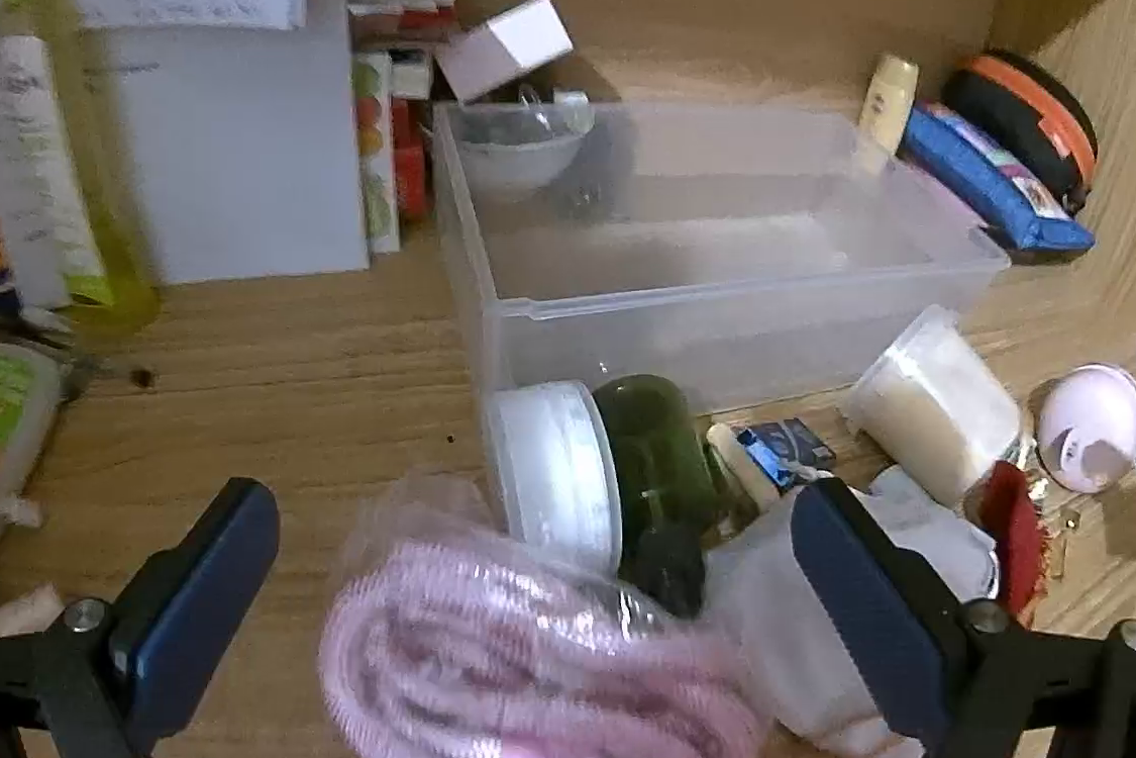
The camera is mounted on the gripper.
Which of the cream jar or the note has the larger y coordinate if y increases upward in the image?
the note

If a scanner moves across this frame left to right, which of the note or the blue pouch gets scanned earlier?
the note

Suppose the image is cut in two down the middle and only the right piece is saved. Is the blue pouch in the saved piece?
yes

If the gripper traveled in a straight line from the camera to each object, which trip would be longer, the dark green bottle at (652, 451) or the blue pouch?
the blue pouch

A gripper starting at the camera moves straight at a fixed speed. Which of the blue pouch or the note takes less time to reach?
the note

Calling sorted(objects, key=lambda o: o.y) on pixel coordinates with y pointing down, which is last, the blue pouch or the dark green bottle at (652, 451)?
the dark green bottle

